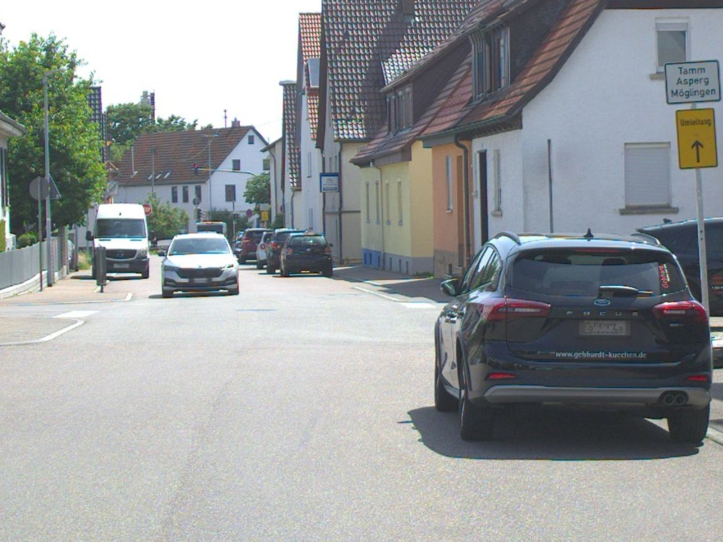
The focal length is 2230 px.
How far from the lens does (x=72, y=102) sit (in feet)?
251

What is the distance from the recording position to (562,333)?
15.3m

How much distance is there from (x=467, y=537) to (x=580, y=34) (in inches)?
1536

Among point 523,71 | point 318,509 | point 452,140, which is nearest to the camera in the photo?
point 318,509

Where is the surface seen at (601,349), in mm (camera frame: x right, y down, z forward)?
(1654, 540, 15305)

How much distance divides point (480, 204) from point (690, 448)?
40408 mm

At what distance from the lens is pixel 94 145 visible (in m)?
75.1

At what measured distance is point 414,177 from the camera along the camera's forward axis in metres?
71.5

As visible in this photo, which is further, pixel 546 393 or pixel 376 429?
pixel 376 429

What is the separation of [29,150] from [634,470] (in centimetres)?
5185

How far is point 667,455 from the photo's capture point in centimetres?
1547

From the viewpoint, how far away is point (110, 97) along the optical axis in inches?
3059

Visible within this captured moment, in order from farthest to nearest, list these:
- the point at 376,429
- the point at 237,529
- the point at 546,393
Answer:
the point at 376,429 > the point at 546,393 > the point at 237,529

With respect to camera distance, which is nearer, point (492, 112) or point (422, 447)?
point (422, 447)

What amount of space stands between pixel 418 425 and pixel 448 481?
387cm

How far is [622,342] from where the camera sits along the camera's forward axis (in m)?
15.4

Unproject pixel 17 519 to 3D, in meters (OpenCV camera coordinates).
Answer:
(-1.85, 1.33, 12.02)

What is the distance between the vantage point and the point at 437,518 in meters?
11.9

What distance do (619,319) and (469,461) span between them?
146 centimetres

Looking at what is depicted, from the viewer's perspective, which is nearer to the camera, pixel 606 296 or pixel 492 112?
pixel 606 296

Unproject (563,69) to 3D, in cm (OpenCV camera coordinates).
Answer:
(436, -434, 4812)

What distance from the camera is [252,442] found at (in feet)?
53.5

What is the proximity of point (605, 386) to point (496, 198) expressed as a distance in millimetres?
38591
